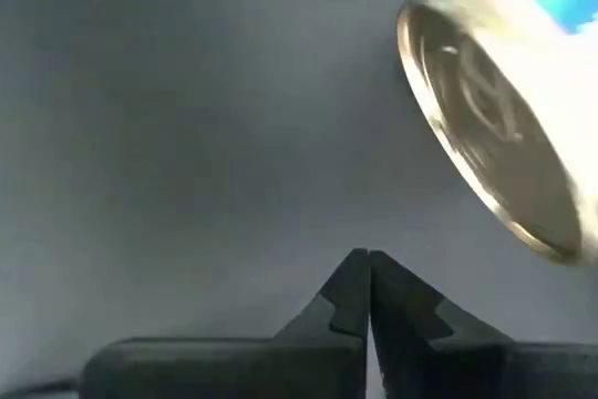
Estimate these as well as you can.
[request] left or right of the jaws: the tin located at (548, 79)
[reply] right
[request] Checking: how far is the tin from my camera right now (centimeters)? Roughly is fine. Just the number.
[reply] 7
